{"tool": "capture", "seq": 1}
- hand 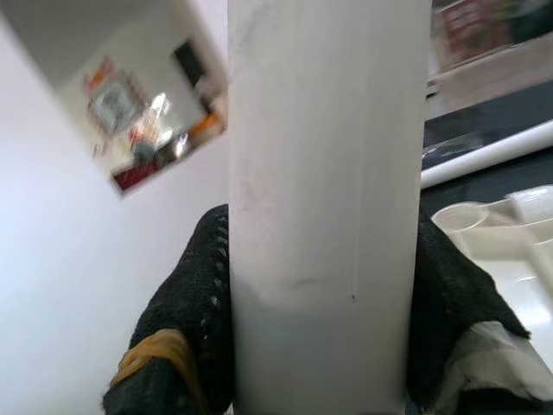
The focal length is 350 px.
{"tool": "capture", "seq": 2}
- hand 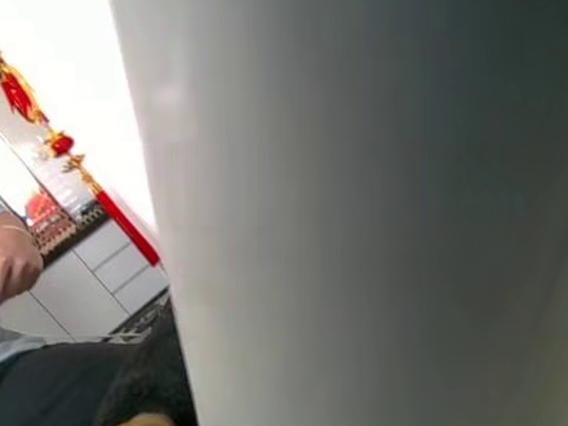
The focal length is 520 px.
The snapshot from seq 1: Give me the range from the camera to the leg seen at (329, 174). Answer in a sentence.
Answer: I'd say 5.4 centimeters.
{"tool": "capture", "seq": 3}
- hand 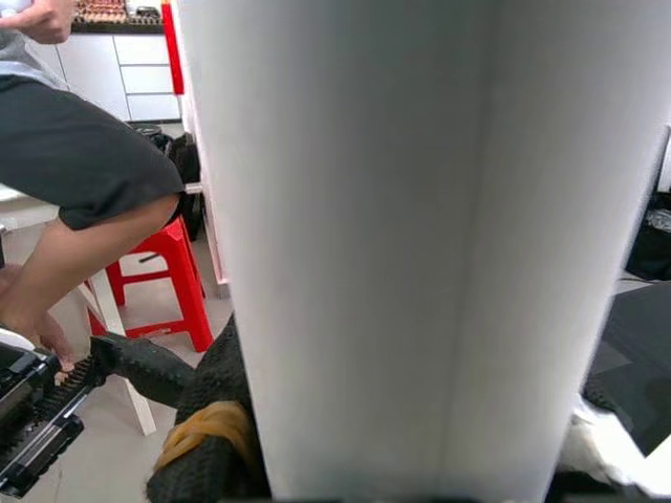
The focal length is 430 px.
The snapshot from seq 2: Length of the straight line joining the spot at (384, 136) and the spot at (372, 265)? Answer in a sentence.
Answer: I'd say 1.3 centimeters.
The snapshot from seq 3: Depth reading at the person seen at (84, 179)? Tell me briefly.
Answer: Depth: 63.2 centimeters.
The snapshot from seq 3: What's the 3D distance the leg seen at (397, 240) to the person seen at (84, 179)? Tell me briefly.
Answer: Roughly 71.0 centimeters.
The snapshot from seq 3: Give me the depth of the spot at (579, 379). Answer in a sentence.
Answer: The camera is 6.2 centimeters from the spot at (579, 379).
